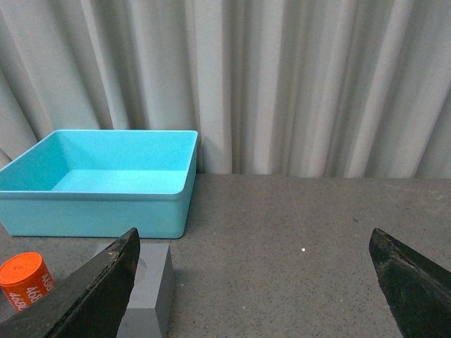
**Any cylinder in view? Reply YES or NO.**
YES

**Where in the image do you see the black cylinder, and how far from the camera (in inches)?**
Not in view

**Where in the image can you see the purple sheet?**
Not in the image

